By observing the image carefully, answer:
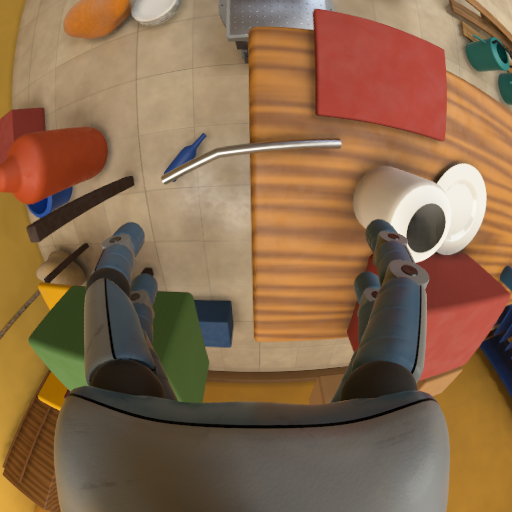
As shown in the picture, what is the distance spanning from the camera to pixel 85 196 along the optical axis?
0.738 metres

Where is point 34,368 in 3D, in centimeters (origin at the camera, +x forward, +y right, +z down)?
(109.8, -182.6, 92.8)

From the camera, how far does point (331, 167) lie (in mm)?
373

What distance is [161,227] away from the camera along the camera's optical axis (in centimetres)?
126.7

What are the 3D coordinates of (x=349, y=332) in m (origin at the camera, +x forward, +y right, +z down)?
(0.543, 0.243, 0.199)

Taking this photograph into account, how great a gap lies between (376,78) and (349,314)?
0.527 m

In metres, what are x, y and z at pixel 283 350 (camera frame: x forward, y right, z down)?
(1.793, 0.228, 0.784)

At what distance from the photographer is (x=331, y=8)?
20.04 inches

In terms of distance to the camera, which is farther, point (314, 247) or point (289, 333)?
point (289, 333)

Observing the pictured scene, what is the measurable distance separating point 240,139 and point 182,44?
0.627 m

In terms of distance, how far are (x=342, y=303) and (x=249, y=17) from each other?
3.408ft

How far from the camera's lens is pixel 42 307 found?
1.333 metres

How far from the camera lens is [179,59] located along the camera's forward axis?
0.809 metres

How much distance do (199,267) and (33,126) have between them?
1.491m

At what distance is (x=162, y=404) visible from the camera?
34 mm

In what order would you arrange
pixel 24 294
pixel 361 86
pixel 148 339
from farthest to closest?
pixel 24 294
pixel 361 86
pixel 148 339

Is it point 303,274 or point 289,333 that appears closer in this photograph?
point 303,274

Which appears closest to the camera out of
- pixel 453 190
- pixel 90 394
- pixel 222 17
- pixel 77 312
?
pixel 90 394

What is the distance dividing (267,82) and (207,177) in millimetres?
879

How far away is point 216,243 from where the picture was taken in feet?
4.321

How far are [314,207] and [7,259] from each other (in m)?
2.027

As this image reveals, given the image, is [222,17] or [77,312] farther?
[222,17]

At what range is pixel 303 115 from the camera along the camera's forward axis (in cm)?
33.0
